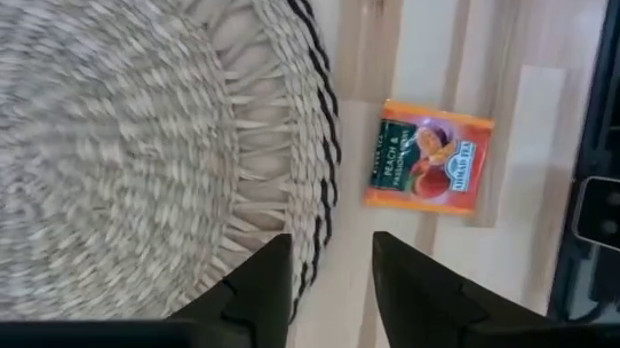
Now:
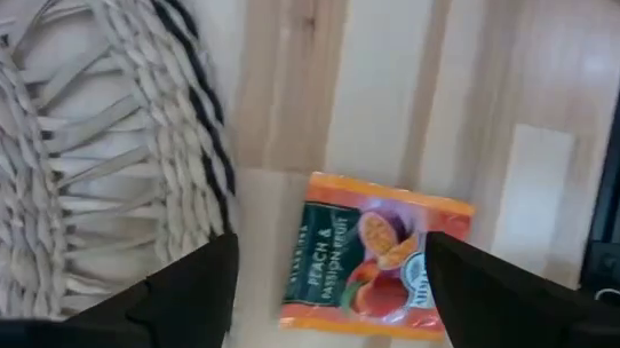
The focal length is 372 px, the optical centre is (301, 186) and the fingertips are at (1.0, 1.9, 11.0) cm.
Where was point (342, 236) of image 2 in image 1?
[405, 142]
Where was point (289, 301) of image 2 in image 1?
[372, 187]
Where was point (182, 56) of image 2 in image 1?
[305, 29]
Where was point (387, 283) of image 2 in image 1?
[435, 174]
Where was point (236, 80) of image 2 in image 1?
[335, 43]
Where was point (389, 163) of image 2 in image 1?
[434, 91]
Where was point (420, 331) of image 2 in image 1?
[458, 208]
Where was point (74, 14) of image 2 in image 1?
[243, 8]
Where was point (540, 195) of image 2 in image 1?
[540, 117]
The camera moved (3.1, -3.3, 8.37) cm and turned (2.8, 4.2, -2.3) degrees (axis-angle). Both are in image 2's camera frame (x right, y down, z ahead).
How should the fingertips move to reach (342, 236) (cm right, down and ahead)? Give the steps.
Same point in image 1: (405, 142)
Lens distortion: small
Without the rotation = (405, 142) rotated by (-2.8, -4.2, 2.3) degrees = (377, 165)
Parallax in y = 165 - 236 = -71 px
Pixels from centre = 165 - 186 = -21 px
Depth = (focal length * move down - pixels from centre * move ahead) / parallax = (372 * (-3.3) - (-21) * 8.37) / (-71) = (-1227.6 - (-175.77)) / (-71) = -1051.83 / (-71) = 14.8 cm
Right of the camera = (x - centre x) * depth / focal length = (342 - 301) * 14.8 / 372 = 1.6 cm
Down from the camera = (y - centre y) * depth / focal length = (236 - 186) * 14.8 / 372 = 2.0 cm
Offset = (right, down, depth) - fingertips = (1.6, 2.0, 14.8) - (1.0, 1.9, 11.0) = (0.6, 0.1, 3.8) cm
Between the fingers? no
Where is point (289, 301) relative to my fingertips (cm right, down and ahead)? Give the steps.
Same point in image 1: (372, 187)
Lens distortion: small
Without the rotation = (372, 187) rotated by (-2.8, -4.2, 2.3) degrees = (344, 207)
Parallax in y = 207 - 301 = -94 px
Pixels from centre = 207 - 186 = 21 px
Depth = (focal length * move down - pixels from centre * move ahead) / parallax = (372 * (-3.3) - 21 * 8.37) / (-94) = (-1227.6 - 175.77) / (-94) = -1403.37 / (-94) = 14.9 cm
Right of the camera = (x - centre x) * depth / focal length = (289 - 301) * 14.9 / 372 = -0.5 cm
Down from the camera = (y - centre y) * depth / focal length = (301 - 186) * 14.9 / 372 = 4.6 cm
Offset = (right, down, depth) - fingertips = (-0.5, 4.6, 14.9) - (1.0, 1.9, 11.0) = (-1.5, 2.7, 3.9) cm
Between the fingers? no
